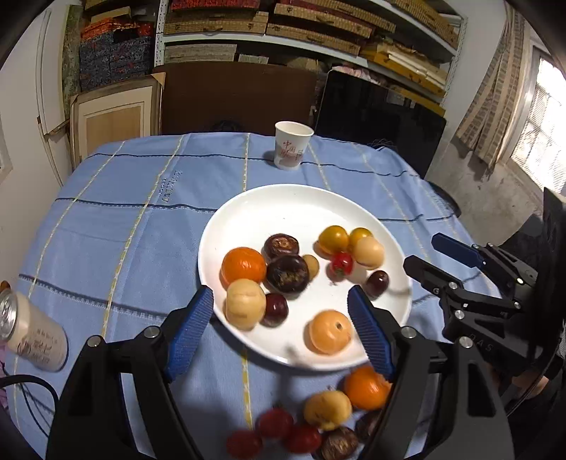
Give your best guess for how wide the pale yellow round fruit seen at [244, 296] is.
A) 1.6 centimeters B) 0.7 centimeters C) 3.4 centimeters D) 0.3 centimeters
C
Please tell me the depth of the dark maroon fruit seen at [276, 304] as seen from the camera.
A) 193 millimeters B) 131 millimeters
A
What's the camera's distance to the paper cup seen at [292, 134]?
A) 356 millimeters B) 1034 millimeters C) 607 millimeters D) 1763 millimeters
A
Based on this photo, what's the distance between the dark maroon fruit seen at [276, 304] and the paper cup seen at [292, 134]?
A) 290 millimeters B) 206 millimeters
A
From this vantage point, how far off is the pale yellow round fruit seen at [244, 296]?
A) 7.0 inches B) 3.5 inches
A
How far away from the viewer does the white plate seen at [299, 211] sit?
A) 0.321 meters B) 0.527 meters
A
